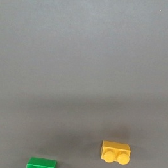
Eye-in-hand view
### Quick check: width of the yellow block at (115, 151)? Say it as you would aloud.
forty-five millimetres

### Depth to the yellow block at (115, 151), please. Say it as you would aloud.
five hundred fifty-six millimetres

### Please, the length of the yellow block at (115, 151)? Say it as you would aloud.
sixty-eight millimetres

